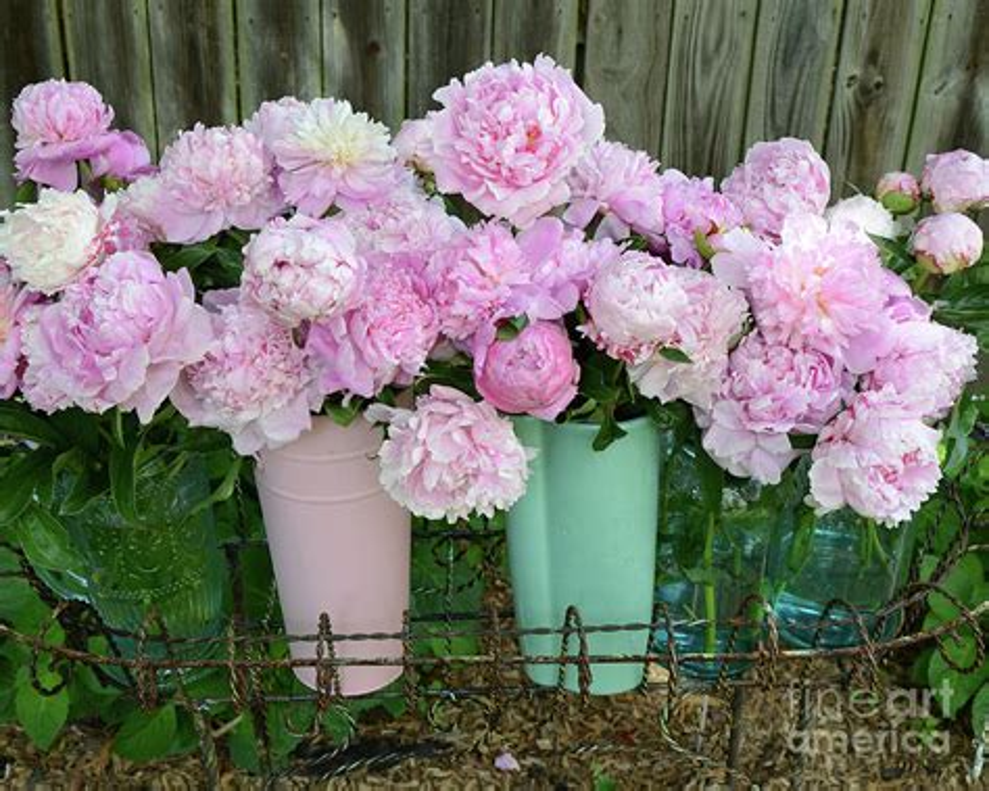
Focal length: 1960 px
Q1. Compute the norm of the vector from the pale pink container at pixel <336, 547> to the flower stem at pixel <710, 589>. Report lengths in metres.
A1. 0.324 metres

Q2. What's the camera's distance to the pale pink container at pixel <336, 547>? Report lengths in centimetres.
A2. 156.3 centimetres

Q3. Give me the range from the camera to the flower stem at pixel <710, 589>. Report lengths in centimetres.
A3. 165.2 centimetres

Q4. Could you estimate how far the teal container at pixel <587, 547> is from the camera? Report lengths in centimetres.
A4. 156.0 centimetres

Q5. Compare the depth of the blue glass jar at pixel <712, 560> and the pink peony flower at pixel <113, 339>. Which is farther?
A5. The blue glass jar

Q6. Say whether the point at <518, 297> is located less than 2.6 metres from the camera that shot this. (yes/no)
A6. Yes

